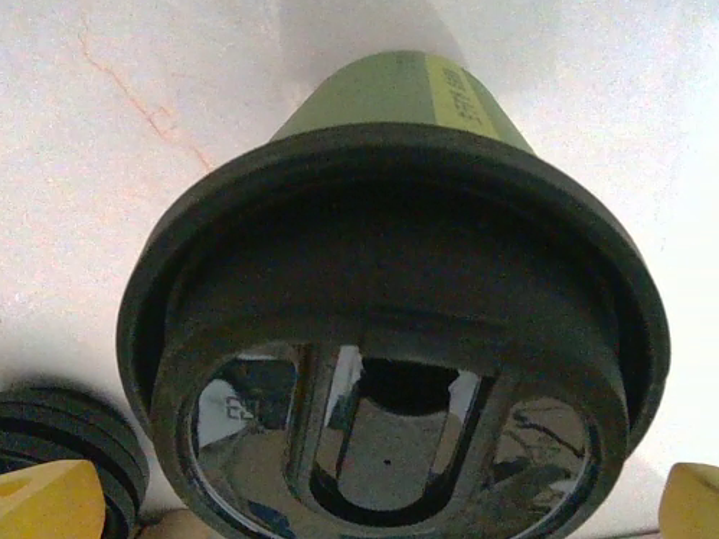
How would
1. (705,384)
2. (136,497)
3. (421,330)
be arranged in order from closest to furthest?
(421,330) < (705,384) < (136,497)

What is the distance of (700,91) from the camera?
0.165 m

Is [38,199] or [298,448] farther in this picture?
[38,199]

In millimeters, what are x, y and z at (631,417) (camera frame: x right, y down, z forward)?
(45, 24, 91)

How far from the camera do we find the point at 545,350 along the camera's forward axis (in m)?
0.066

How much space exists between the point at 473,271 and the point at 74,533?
0.244ft

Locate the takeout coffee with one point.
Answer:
(394, 363)

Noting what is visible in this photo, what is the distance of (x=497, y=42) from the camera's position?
6.44 inches

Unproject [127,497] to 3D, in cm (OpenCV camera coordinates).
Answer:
(-10.3, 10.2, 25.0)

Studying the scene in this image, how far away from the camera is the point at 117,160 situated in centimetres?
19.6

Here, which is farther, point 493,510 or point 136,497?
point 136,497

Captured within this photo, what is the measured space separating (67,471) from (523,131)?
0.498ft

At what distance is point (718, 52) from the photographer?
15.9 cm

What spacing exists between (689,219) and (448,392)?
6.12 inches

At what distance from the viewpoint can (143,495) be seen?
10.44 inches

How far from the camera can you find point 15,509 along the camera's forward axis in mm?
75

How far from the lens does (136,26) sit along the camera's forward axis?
0.560ft

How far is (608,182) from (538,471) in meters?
0.130
